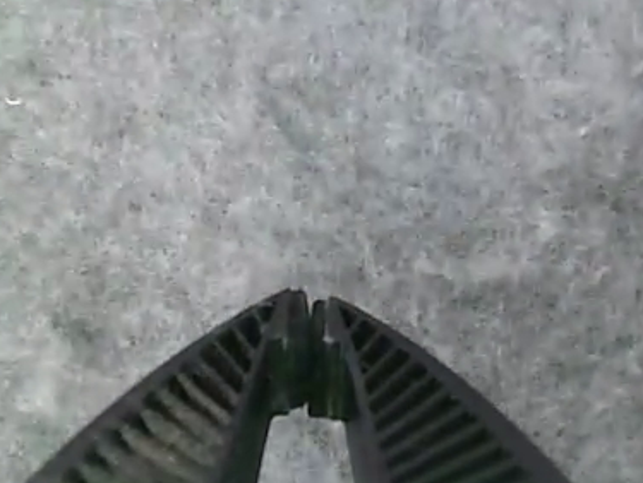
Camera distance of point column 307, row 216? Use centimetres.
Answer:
14.0 centimetres
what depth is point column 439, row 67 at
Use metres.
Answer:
0.141 metres
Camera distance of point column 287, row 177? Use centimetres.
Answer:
14.1 centimetres
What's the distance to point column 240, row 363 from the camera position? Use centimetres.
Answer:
11.7 centimetres
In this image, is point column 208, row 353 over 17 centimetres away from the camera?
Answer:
no
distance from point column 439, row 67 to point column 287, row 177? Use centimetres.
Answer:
3.5 centimetres
